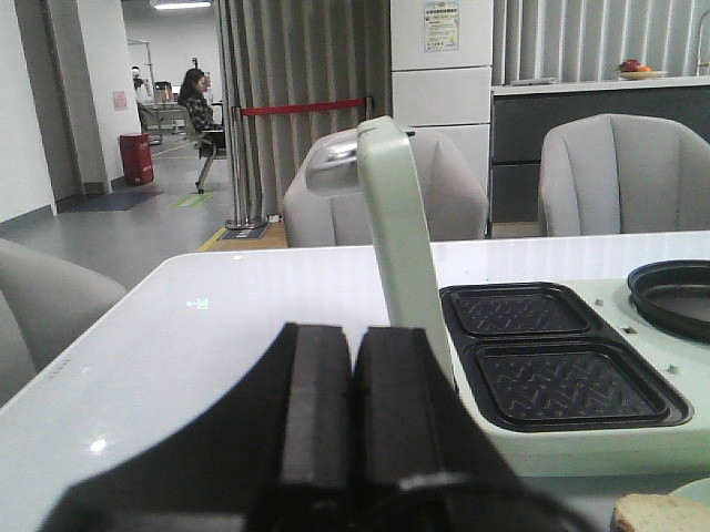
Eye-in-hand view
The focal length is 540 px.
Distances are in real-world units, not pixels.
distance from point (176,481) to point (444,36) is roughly 3414 millimetres
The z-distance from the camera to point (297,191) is 1307 millimetres.
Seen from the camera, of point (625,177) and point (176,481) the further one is point (625,177).
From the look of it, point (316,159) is 379 millimetres from the camera.
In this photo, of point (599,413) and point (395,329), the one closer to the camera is point (395,329).
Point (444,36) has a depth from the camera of 3203 millimetres.
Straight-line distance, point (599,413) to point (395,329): 312 millimetres.
